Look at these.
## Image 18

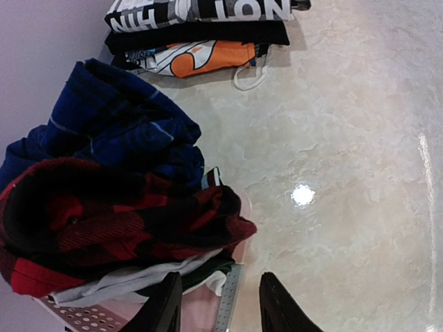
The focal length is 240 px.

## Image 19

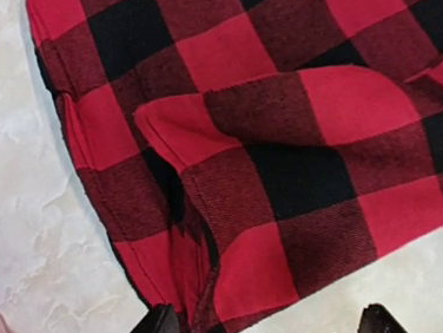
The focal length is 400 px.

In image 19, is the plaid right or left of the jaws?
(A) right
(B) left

(A)

